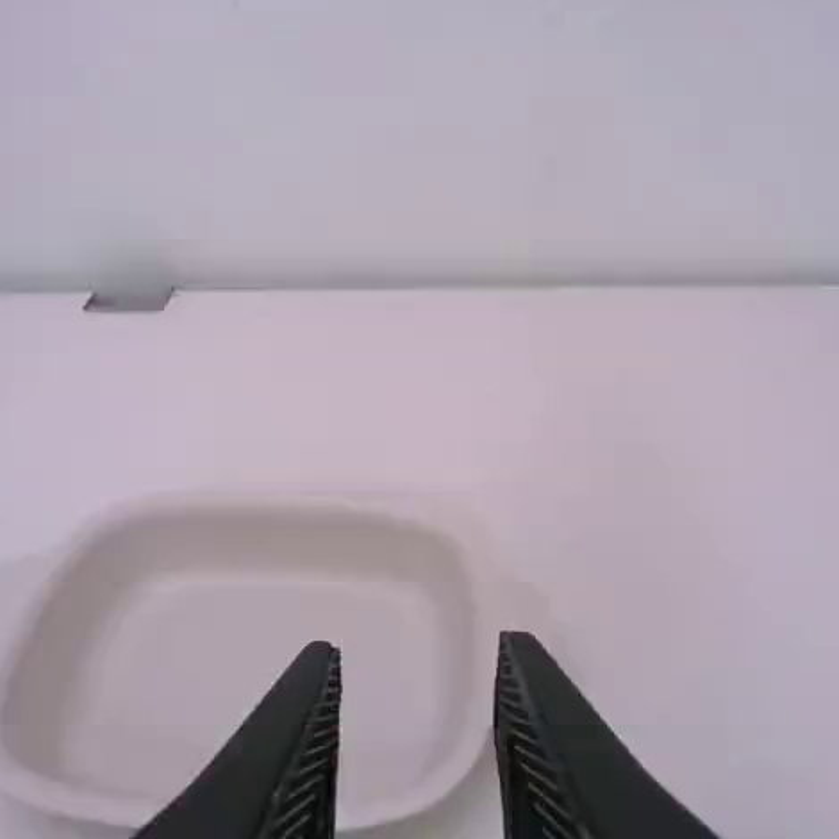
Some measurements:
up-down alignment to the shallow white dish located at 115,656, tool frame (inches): down 6.3
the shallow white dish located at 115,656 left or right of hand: left
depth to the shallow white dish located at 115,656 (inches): 12.3
